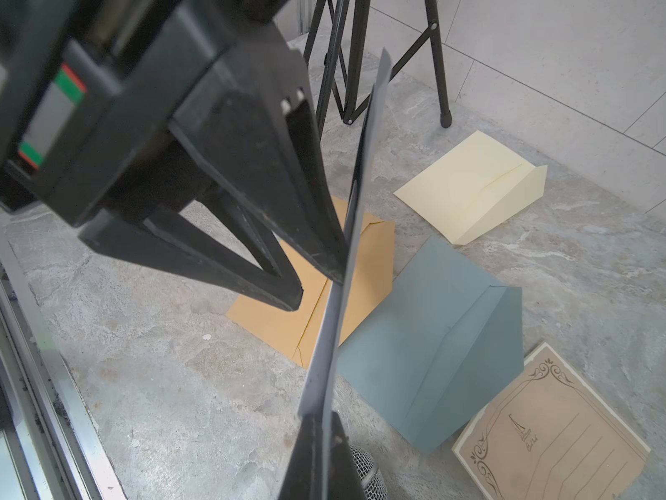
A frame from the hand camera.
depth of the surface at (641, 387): 32.0 cm
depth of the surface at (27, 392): 27.1 cm
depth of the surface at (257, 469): 25.2 cm
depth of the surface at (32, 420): 25.7 cm
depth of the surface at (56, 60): 6.0 cm
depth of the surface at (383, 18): 57.8 cm
